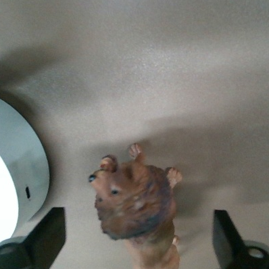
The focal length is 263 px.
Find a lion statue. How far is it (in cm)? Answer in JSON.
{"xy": [136, 209], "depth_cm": 10.5}
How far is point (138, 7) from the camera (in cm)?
14.7
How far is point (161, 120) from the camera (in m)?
0.17
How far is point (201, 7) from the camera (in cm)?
14.1
